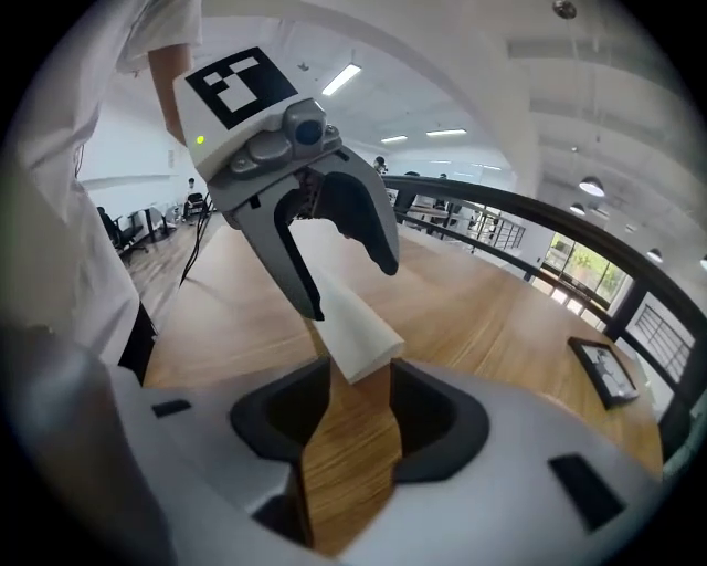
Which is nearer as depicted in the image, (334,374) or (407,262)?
(334,374)

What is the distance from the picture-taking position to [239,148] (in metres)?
0.091

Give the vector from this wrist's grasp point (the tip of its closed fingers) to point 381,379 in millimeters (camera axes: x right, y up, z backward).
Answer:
(27, -31, -18)

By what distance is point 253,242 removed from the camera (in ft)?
0.333

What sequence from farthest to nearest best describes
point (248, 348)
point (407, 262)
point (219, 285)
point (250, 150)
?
point (407, 262), point (219, 285), point (248, 348), point (250, 150)

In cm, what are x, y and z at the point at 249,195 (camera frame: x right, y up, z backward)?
(-7.7, 5.9, -9.9)

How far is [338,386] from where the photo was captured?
116 millimetres

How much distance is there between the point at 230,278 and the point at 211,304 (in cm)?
7.0

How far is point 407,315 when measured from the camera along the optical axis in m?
0.205

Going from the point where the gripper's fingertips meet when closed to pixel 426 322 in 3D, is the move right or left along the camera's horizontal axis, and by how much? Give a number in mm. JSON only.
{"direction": "right", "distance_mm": 93}

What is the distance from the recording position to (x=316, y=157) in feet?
0.366

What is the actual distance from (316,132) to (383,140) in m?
6.585

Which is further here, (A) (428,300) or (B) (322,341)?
(A) (428,300)

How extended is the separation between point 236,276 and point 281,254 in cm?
20.1

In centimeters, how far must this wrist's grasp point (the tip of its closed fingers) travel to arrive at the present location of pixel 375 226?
9.8

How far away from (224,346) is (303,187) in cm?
16.5

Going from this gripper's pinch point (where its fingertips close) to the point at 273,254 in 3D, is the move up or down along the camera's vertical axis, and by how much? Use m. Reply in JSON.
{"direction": "up", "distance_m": 0.068}

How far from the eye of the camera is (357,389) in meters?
0.116

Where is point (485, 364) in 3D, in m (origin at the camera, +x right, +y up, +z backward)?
(0.133, -0.090, -0.137)

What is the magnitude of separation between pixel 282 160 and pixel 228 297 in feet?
0.622

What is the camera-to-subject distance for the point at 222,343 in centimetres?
13.3

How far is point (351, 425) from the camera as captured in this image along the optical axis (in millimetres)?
92

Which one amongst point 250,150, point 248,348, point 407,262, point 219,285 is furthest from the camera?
point 407,262

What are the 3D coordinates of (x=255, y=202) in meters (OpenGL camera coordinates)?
(-0.074, 0.054, -0.104)

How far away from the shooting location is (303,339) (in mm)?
156

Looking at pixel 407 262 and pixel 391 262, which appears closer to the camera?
pixel 391 262

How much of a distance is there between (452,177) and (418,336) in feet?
18.677
